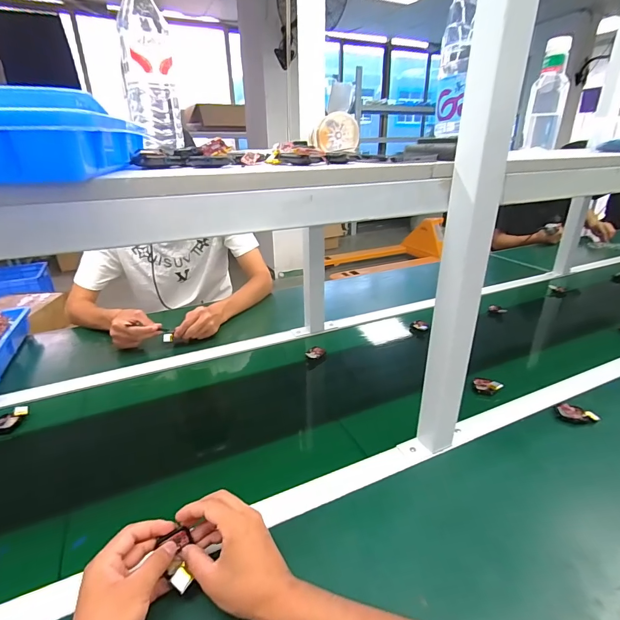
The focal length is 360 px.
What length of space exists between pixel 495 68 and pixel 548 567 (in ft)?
1.75

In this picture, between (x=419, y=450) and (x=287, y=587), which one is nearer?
(x=287, y=587)

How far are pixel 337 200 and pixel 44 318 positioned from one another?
7.584 feet

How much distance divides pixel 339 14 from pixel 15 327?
2.22 metres

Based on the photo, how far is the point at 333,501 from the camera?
1.595ft

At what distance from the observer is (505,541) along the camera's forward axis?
433mm

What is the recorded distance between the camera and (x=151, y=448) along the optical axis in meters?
1.05

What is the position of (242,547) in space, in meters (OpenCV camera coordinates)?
(-0.065, 0.227, 0.349)

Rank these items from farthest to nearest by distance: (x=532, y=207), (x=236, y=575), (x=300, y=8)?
(x=532, y=207) > (x=300, y=8) > (x=236, y=575)

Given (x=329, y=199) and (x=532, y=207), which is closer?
(x=329, y=199)

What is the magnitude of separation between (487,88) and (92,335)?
962 millimetres

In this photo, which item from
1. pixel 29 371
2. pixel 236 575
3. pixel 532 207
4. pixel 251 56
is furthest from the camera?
pixel 251 56

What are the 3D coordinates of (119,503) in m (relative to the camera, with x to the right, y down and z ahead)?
(-0.266, 0.270, 0.508)

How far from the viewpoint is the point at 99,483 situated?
2.210 ft

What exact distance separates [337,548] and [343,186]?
41.4 cm

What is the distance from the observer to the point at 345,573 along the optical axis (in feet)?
1.33

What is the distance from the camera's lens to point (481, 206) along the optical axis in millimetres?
408

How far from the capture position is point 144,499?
1.715 feet

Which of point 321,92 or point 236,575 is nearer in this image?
point 236,575

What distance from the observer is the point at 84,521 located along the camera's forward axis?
465 millimetres

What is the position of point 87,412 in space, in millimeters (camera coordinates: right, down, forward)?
(-416, 193, 682)

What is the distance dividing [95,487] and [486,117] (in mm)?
832

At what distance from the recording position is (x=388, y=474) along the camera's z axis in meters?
0.52
